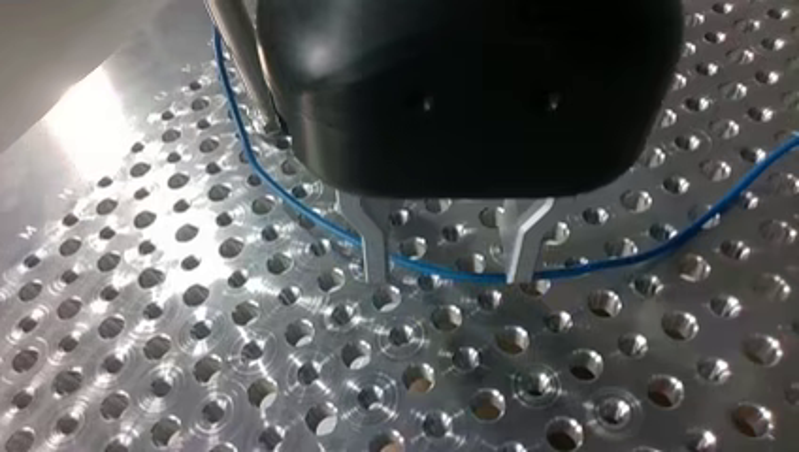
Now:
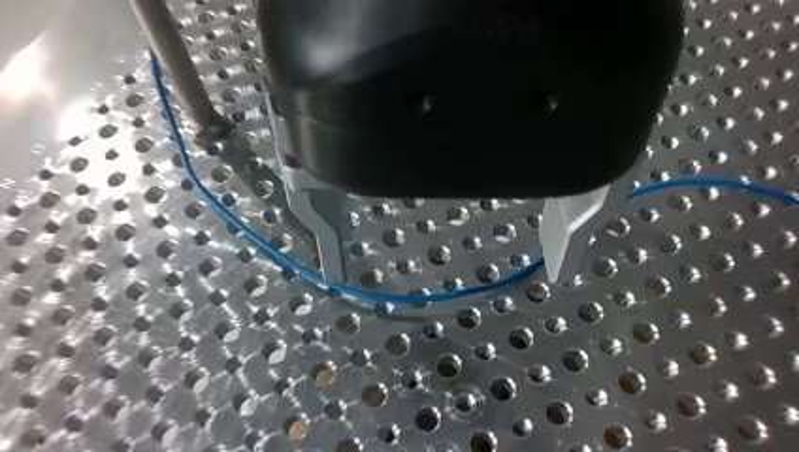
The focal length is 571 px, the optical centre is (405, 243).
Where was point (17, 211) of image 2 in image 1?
[73, 220]
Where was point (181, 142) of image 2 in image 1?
[247, 139]
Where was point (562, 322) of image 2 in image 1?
[736, 304]
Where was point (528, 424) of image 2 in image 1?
[711, 439]
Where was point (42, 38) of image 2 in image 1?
[110, 59]
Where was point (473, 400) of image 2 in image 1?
[627, 408]
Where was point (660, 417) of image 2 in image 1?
out of view
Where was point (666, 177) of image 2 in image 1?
out of view
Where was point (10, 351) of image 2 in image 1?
[52, 367]
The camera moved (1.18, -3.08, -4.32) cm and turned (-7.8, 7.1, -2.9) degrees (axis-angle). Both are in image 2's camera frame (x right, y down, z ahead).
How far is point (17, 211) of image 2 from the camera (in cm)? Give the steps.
Match in image 1: (73, 220)
Lens distortion: small
With the camera's turn undone = (73, 220) rotated by (7.8, -7.1, 2.9) degrees = (-33, 115)
Disparity in y = 115 − 211 = -96 px
Pixels from centre = 115 − 243 = -128 px
Depth = (focal length × move down − pixels from centre × move ahead) / disparity = (571 × (-3.08) − (-128) × (-4.32)) / (-96) = (-1758.68 − 552.96) / (-96) = -2311.64 / (-96) = 24.1 cm
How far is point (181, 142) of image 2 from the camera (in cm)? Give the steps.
Match in image 1: (247, 139)
Lens distortion: small
With the camera's turn undone = (247, 139) rotated by (7.8, -7.1, 2.9) degrees = (168, 39)
Disparity in y = 39 − 142 = -103 px
Pixels from centre = 39 − 243 = -204 px
Depth = (focal length × move down − pixels from centre × move ahead) / disparity = (571 × (-3.08) − (-204) × (-4.32)) / (-103) = (-1758.68 − 881.28) / (-103) = -2639.96 / (-103) = 25.6 cm
